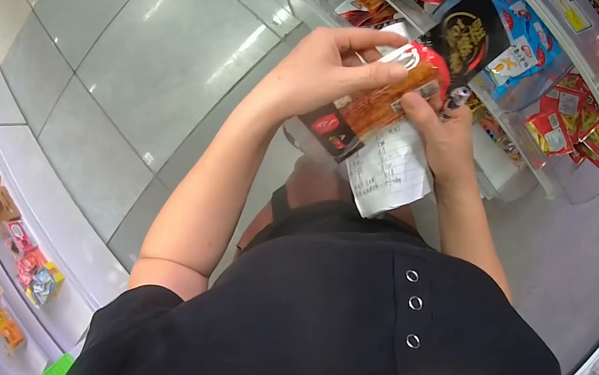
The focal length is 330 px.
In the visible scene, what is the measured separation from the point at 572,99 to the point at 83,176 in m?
1.800

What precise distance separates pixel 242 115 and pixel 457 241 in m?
0.262

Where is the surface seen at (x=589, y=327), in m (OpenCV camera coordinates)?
(1.840, 0.825, 1.361)

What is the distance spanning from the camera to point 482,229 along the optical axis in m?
0.328

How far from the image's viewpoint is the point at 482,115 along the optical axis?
0.812m

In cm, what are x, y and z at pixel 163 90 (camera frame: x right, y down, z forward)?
(-57.8, -42.1, 129.3)

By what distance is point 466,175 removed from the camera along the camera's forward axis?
0.314m

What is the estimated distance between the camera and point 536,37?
0.525 metres

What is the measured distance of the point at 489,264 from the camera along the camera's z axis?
0.333 metres

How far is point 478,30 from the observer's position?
0.263 meters

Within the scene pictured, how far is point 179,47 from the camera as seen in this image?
1.265 metres

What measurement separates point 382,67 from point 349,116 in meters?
0.057

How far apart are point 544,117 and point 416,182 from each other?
512 millimetres

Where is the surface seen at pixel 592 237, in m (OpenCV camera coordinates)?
(1.403, 0.191, 1.126)

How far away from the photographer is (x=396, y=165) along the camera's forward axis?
314mm

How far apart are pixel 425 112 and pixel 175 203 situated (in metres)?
0.250

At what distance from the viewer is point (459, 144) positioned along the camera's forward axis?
0.992ft

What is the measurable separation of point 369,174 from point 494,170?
27.55 inches
